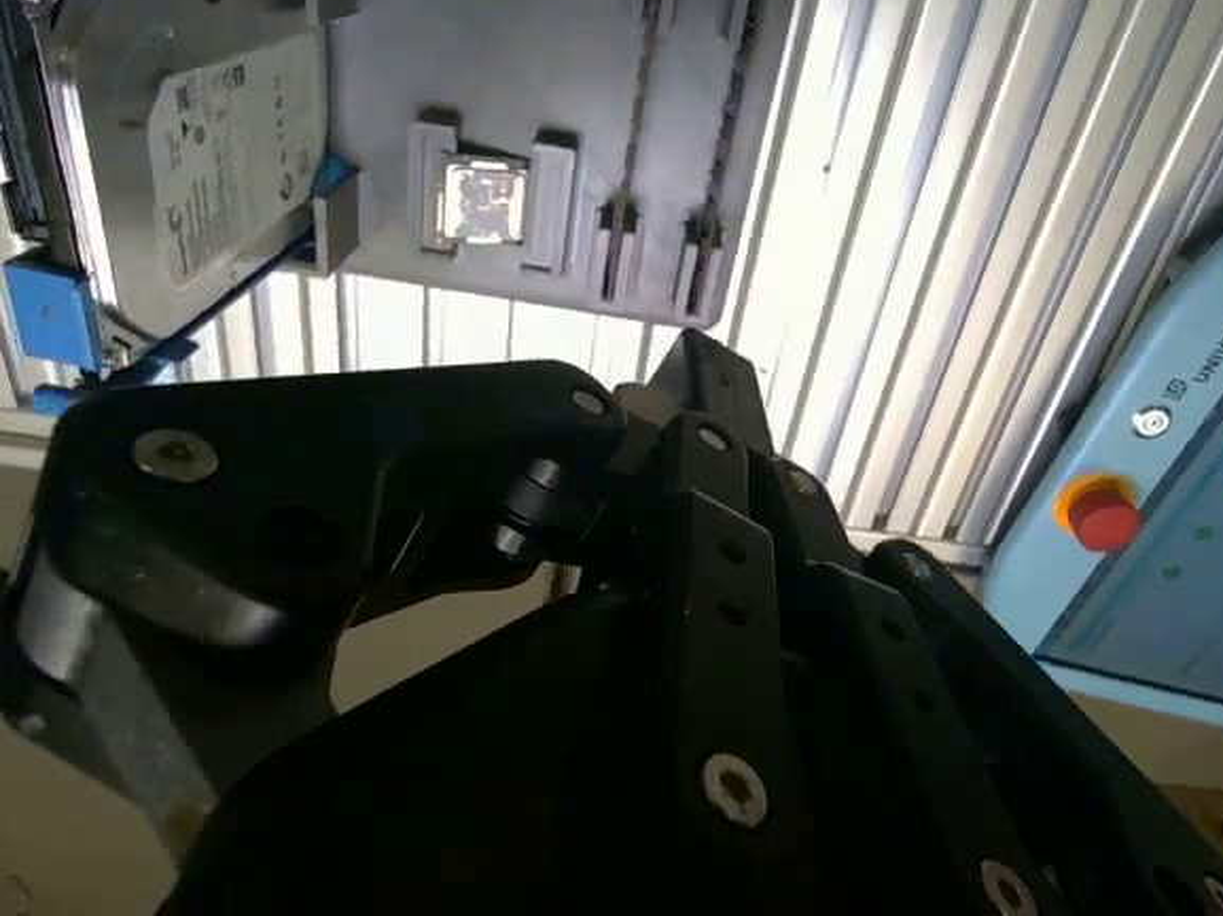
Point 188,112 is 99mm above the table.
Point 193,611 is 297mm above the table.
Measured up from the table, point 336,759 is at 307mm.
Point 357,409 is 269mm above the table.
